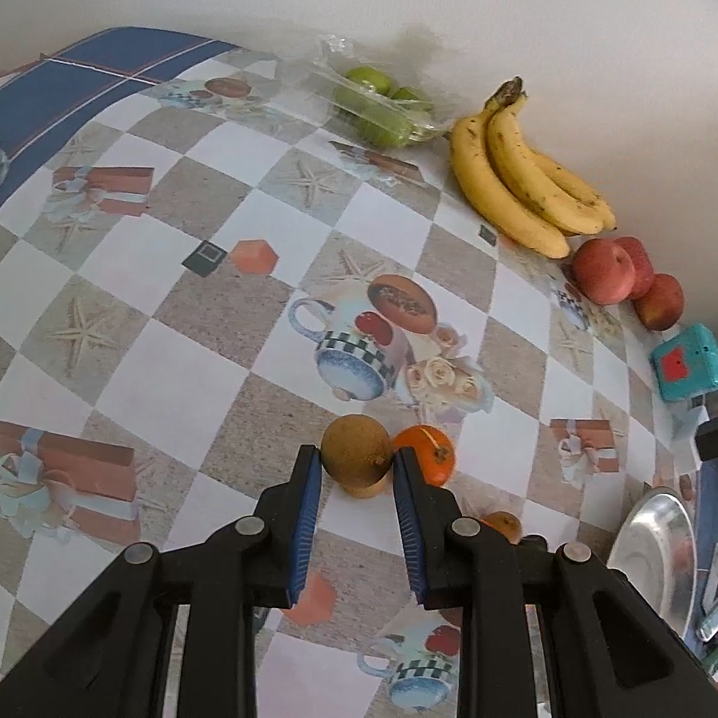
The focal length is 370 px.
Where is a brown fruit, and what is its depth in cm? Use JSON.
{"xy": [357, 449], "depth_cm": 11.8}
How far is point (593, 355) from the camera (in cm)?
30.7
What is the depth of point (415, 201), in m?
0.296
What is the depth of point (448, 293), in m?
0.267
